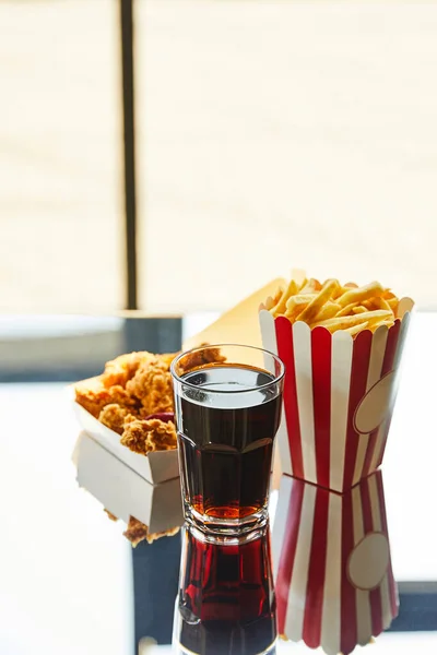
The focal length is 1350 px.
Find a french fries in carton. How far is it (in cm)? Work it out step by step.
Location: (335, 376)
Edges: (333, 489), (335, 280)
Span in pixels = √((335 - 333)² + (489 - 280)²) = 209 px
Real span ≈ 15.9 cm
Distance from the camera = focal length · real span / span in pixels = 1350 · 15.9 / 209 = 102.7 cm
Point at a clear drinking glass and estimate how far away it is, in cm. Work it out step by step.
Location: (226, 435)
Edges: (224, 535), (228, 345)
Span in pixels = √((228 - 224)² + (535 - 345)²) = 190 px
Real span ≈ 13.5 cm
Distance from the camera = focal length · real span / span in pixels = 1350 · 13.5 / 190 = 95.9 cm
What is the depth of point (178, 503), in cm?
100.5
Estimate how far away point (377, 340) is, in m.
1.00
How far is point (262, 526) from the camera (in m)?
0.97
